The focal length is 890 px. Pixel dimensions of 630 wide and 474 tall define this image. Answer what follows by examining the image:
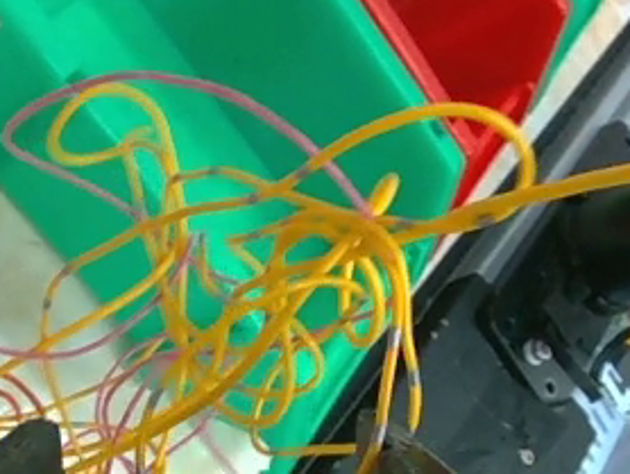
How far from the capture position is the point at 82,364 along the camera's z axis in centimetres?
29.6

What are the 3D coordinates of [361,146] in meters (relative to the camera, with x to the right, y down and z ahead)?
(0.016, -0.033, 0.341)

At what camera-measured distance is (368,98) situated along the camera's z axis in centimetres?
32.6

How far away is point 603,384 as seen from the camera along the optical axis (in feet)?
1.63

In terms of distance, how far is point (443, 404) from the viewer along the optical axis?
1.345ft

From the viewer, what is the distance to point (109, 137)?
0.776 ft

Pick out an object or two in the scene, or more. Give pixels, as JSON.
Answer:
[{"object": "cables", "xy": [143, 302]}]

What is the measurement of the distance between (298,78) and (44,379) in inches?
5.65

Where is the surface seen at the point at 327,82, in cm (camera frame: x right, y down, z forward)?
(0.3, -5.5, 33.0)

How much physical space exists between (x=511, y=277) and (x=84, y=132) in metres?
0.27

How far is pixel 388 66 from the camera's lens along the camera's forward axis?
0.32 m

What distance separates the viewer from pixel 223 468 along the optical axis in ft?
1.06

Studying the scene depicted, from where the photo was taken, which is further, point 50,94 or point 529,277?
point 529,277

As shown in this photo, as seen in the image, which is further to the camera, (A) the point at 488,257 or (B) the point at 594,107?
(B) the point at 594,107

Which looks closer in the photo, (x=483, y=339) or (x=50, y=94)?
(x=50, y=94)

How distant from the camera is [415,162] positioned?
33.4 centimetres

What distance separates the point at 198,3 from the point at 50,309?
0.418 feet

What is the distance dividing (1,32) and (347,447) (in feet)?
0.66
